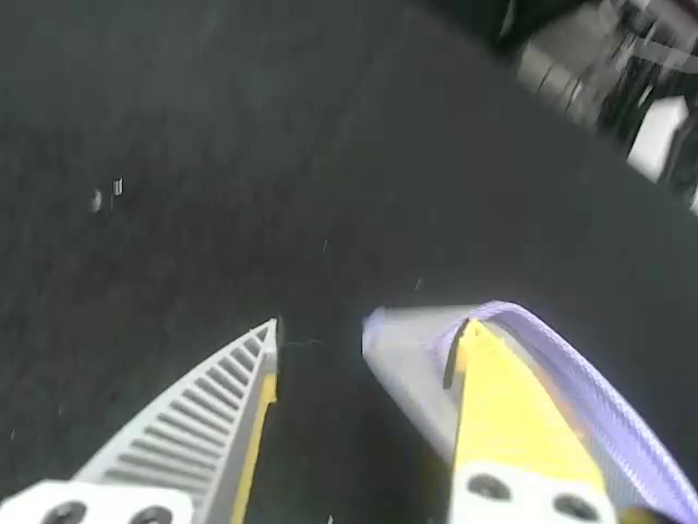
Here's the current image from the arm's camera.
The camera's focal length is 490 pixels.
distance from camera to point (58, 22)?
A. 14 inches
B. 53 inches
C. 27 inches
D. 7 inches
A.
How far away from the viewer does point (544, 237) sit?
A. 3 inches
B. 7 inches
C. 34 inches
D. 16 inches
D.
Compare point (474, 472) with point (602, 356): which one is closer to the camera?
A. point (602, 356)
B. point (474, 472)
B.
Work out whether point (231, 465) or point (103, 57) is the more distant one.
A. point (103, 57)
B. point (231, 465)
A.
